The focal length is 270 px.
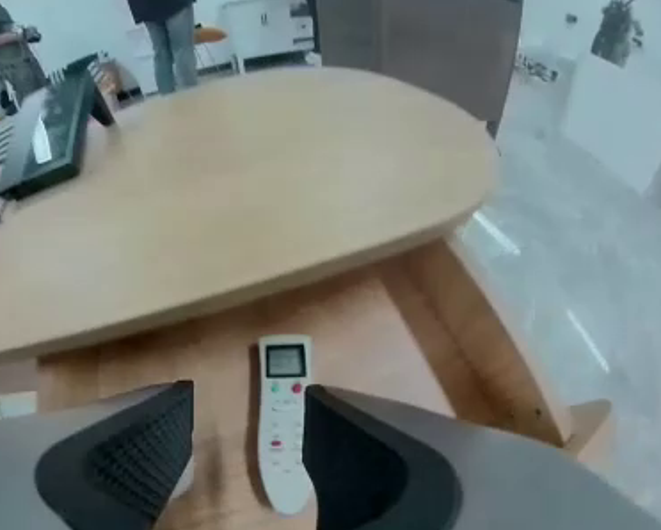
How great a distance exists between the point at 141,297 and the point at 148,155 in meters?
0.20

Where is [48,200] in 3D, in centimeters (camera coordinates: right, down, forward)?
(-29.3, -7.0, 18.0)

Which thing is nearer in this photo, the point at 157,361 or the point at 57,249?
the point at 57,249

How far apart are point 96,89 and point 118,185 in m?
0.24

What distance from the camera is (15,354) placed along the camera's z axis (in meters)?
0.09

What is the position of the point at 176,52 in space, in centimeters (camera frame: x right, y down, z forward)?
(-81.2, -125.7, 112.5)

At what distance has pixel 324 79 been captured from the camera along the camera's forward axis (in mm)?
401

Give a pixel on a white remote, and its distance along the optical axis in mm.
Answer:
[285, 450], 173 mm

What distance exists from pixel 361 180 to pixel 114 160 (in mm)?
271

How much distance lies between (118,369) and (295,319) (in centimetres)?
17.7

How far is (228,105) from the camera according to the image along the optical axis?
32.3 centimetres

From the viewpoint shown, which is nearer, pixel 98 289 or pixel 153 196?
pixel 98 289

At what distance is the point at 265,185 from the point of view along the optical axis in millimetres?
191

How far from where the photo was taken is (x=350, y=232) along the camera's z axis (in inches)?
6.41

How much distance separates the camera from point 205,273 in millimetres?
137

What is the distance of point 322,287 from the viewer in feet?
0.88

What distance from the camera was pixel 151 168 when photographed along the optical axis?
8.40 inches

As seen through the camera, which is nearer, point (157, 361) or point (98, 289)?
point (98, 289)
